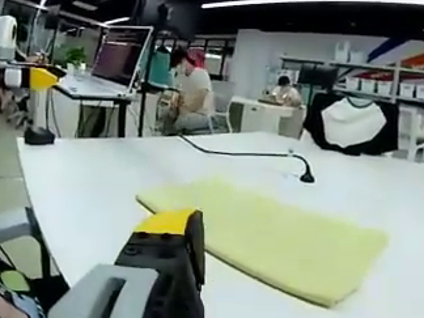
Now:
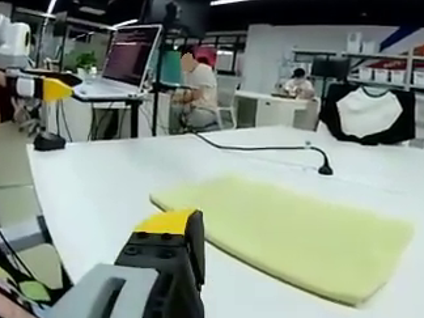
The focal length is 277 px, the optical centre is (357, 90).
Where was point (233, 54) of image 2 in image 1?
[221, 58]
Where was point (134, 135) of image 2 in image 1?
[121, 134]
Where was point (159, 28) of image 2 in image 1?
[150, 29]
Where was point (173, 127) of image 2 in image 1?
[159, 128]
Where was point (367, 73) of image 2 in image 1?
[353, 83]
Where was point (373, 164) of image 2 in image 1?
[355, 173]
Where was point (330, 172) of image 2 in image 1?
[311, 180]
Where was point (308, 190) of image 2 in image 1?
[289, 197]
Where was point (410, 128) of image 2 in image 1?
[393, 140]
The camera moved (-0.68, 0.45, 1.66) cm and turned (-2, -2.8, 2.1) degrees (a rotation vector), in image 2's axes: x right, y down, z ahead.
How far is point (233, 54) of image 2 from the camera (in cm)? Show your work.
Match in image 1: (221, 58)
Lens distortion: too large to triangulate
Depth by eye ≈ 615.3 cm
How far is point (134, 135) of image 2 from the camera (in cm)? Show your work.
Match in image 1: (121, 134)
Lens distortion: too large to triangulate
Depth by eye ≈ 81.5 cm
